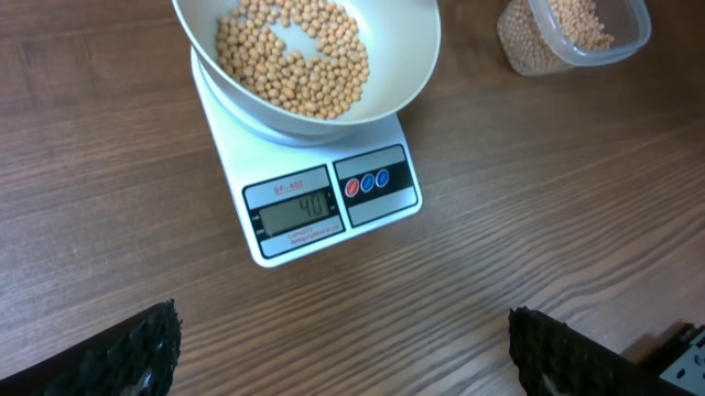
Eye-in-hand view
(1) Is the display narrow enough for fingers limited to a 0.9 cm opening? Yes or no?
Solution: No
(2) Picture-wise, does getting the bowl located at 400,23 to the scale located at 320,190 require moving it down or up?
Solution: Down
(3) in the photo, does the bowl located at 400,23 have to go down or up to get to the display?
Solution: Down
